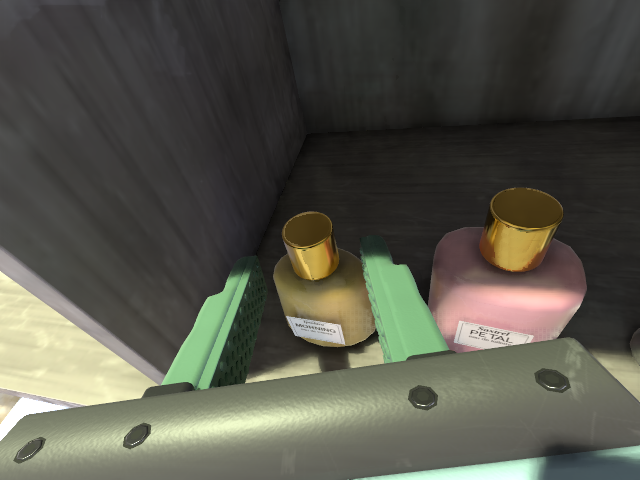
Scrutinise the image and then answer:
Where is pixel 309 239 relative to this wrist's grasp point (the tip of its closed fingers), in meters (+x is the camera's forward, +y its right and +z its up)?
(-0.006, -0.001, 0.012)

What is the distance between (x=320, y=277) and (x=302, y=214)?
3.2 centimetres

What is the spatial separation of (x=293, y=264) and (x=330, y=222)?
0.090 ft

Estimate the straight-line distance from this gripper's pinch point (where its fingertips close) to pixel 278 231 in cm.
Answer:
13.2

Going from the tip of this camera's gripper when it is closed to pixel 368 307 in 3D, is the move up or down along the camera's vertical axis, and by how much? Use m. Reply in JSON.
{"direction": "down", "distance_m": 0.025}

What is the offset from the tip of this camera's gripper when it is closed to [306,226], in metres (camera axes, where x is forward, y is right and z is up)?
(0.001, -0.003, 0.018)

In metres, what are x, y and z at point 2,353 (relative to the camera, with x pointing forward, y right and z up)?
(0.237, -0.227, -0.081)

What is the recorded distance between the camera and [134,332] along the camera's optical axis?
150 millimetres

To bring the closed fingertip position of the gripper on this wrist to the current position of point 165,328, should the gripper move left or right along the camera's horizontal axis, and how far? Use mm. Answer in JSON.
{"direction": "left", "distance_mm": 75}

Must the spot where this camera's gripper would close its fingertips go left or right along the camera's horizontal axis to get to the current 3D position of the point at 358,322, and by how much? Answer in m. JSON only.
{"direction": "right", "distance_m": 0.024}

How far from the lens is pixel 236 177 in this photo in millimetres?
233

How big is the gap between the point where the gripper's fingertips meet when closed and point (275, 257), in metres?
0.111

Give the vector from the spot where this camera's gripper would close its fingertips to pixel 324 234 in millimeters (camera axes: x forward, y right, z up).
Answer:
(-5, 6, 14)

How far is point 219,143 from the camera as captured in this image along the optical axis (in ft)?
0.693

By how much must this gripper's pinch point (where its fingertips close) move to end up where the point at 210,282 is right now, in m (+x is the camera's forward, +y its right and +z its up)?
(0.054, -0.065, -0.015)

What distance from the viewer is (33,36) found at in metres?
0.106

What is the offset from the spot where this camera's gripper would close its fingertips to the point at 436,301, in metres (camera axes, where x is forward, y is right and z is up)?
(0.007, 0.060, -0.018)

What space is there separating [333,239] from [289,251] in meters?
0.021

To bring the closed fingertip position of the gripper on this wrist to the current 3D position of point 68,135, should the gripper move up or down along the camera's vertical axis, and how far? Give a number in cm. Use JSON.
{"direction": "up", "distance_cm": 4.9}

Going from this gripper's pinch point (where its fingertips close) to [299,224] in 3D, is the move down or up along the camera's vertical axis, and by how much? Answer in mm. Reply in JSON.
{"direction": "up", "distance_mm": 19}
